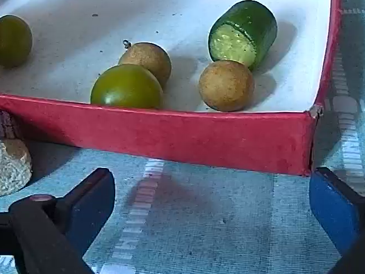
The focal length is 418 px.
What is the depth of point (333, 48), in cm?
18.4
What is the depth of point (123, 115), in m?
0.16
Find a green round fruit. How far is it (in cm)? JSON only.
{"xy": [126, 86], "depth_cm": 18.3}
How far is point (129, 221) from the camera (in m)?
0.16
